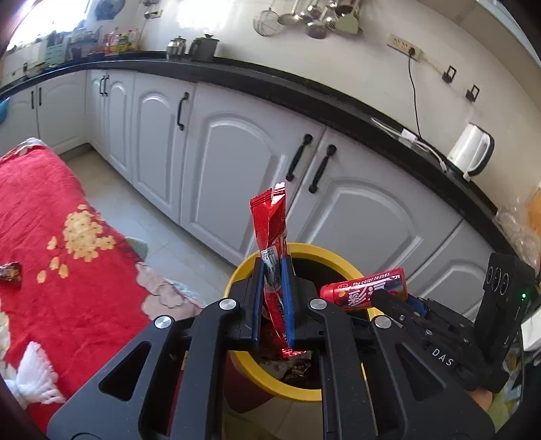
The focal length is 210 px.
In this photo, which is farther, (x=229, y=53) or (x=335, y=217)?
(x=229, y=53)

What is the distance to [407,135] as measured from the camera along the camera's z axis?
603mm

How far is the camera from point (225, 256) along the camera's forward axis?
78.6cm

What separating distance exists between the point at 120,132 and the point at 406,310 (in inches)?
46.80

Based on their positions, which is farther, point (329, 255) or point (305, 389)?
point (329, 255)

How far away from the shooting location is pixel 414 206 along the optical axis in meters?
0.384

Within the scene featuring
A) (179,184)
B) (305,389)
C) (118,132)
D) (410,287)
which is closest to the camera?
(305,389)

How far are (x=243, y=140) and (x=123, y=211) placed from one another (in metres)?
0.817

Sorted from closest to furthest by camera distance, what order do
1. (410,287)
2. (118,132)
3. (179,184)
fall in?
(410,287) < (179,184) < (118,132)

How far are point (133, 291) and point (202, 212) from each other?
57.8cm

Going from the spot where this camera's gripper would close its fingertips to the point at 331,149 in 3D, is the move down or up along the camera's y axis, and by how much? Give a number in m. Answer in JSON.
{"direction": "up", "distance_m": 0.177}

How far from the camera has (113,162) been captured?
0.953m

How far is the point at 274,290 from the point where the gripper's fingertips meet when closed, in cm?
1.7

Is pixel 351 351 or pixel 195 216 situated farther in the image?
pixel 195 216

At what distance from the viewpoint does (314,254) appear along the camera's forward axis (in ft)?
1.224

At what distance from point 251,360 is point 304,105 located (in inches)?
17.80

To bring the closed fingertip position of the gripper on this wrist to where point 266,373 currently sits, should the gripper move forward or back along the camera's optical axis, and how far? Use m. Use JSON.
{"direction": "forward", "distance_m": 0.065}

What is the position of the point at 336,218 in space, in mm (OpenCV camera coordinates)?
(162, 6, 495)

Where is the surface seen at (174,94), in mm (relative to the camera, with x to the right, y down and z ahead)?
(-307, -389, 536)

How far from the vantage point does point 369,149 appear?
0.383m

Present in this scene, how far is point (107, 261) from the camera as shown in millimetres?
168

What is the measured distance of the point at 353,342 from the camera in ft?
0.186

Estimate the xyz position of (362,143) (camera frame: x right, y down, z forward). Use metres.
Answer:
(0.191, -0.149, 0.382)

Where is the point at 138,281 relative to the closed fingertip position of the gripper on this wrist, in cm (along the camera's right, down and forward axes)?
(-13.6, 3.2, 4.5)

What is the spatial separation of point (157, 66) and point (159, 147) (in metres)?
0.312

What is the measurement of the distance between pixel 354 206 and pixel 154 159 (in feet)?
2.472

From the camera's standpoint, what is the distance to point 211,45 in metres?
0.827
